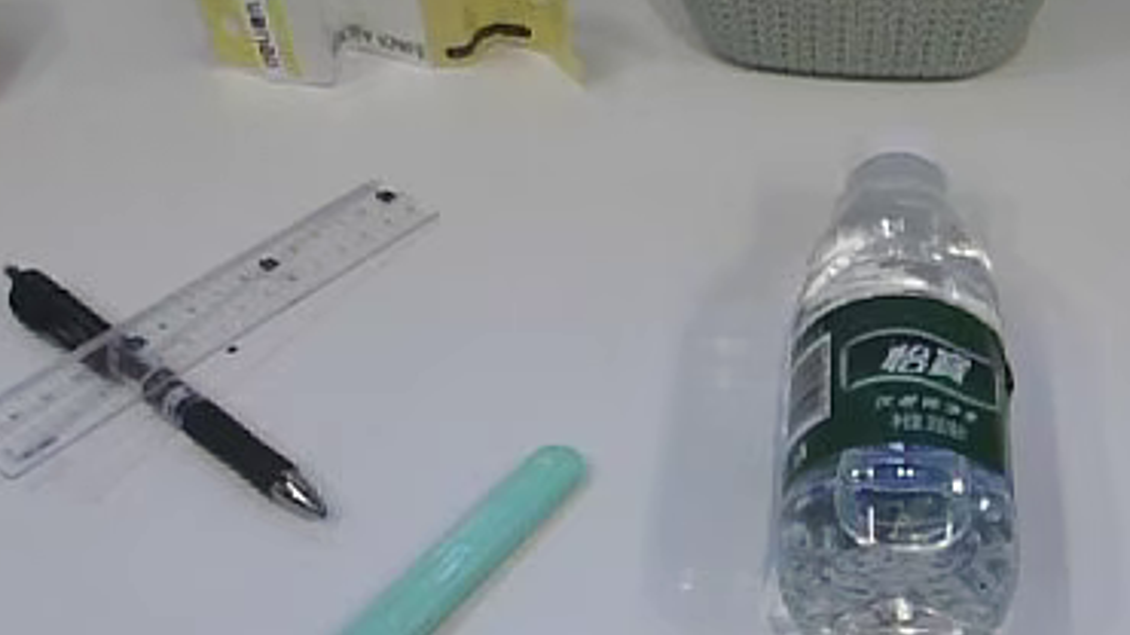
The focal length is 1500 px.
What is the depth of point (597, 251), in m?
0.491
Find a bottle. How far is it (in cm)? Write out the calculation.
Pixel: (902, 419)
Opposite edges: (783, 415), (1012, 415)
Size in the image = 1012 − 783 = 229 px
Real size ≈ 5.9 cm
Distance from the camera = focal length × real size / size in the image = 1500 × 5.9 / 229 = 38.6 cm
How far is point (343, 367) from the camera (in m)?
0.456
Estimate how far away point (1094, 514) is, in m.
0.426
